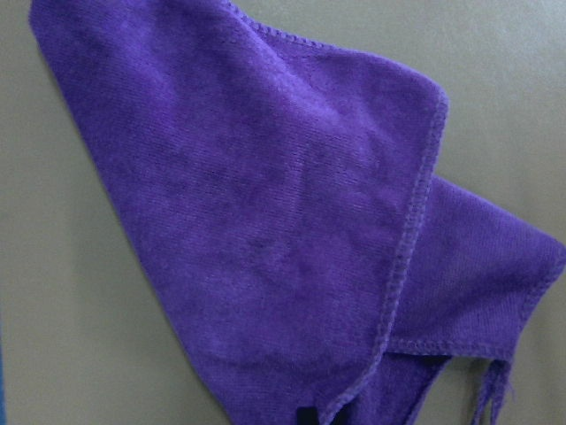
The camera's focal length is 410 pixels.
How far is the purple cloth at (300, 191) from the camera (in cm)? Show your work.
True size ≈ 13.4 cm
Edge pixels: (145, 270), (444, 120)
Apparent size = √((444 − 145)² + (270 − 120)²) = 335 px
Depth = focal length × true size / apparent size = 410 × 13.4 / 335 = 16.4 cm
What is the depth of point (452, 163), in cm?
18.6
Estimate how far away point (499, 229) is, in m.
0.17
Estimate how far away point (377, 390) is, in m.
0.17
